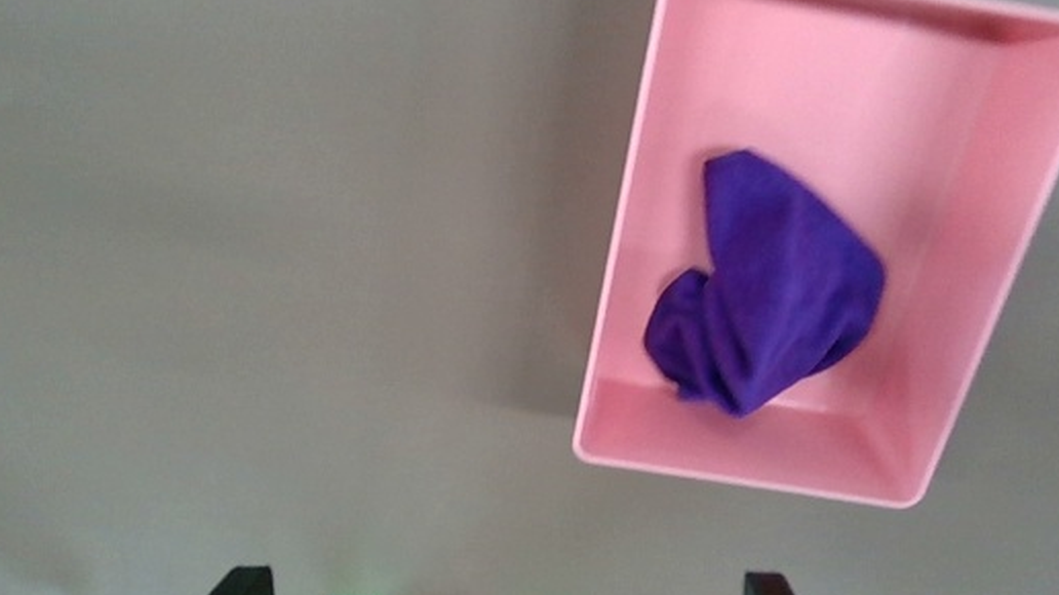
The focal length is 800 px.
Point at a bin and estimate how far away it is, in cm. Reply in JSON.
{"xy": [1027, 193], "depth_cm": 45.9}
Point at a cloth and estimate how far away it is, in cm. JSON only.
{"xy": [770, 306], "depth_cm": 52.8}
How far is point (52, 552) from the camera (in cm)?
70.7
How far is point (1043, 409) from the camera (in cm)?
61.4
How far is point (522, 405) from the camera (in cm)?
62.8
